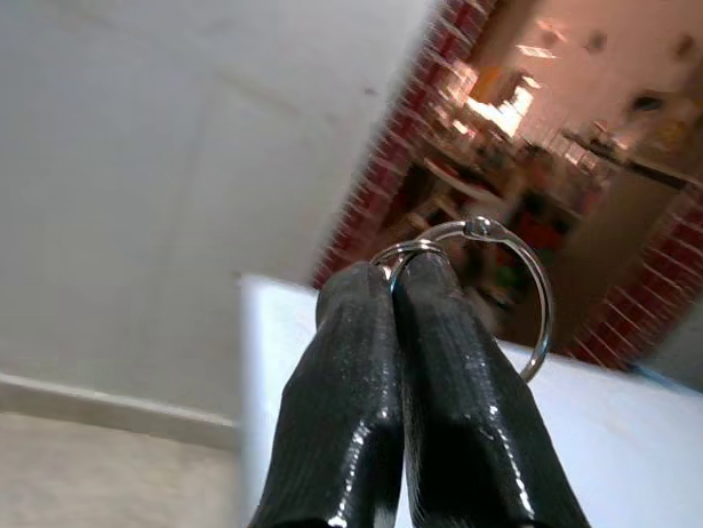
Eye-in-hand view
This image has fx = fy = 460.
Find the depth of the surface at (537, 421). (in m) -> About 0.062 m from the camera.
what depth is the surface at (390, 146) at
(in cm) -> Roughly 87.6 cm from the viewpoint.
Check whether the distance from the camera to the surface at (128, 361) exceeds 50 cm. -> yes
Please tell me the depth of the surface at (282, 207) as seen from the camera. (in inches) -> About 35.9 in from the camera.
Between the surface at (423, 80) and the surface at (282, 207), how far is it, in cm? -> ~35.5 cm
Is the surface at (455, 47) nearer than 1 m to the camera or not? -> yes
